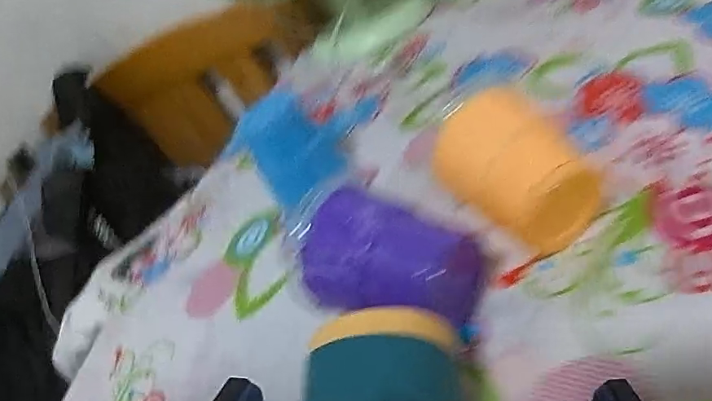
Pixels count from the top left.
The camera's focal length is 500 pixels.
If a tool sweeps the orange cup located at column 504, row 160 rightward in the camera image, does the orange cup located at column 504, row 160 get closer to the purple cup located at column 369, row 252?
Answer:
no
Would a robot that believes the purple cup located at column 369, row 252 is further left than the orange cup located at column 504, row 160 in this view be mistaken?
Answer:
no
